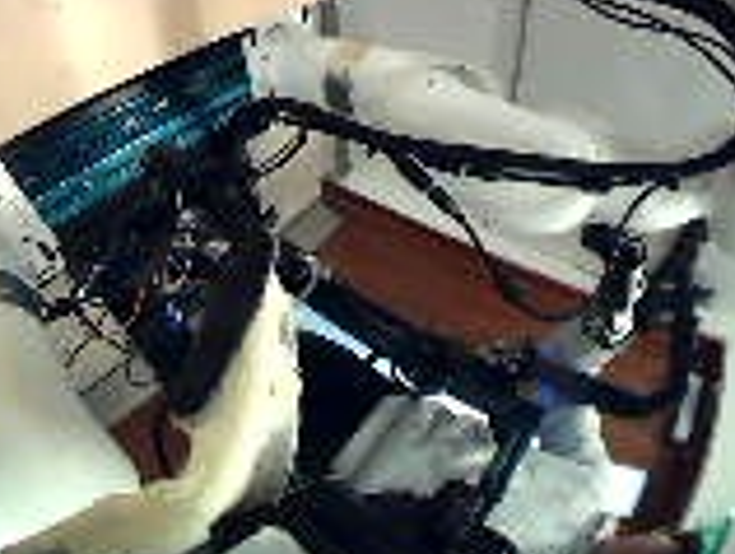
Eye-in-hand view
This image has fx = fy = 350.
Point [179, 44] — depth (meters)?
Close to 0.266 m.

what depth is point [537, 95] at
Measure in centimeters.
Looks like 103.1 cm.

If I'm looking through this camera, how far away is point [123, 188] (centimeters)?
The camera is 36.8 cm from point [123, 188].

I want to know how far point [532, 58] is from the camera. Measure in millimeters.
Close to 931 mm.

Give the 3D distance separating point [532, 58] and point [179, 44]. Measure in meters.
~1.089 m

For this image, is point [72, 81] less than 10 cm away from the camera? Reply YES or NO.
NO

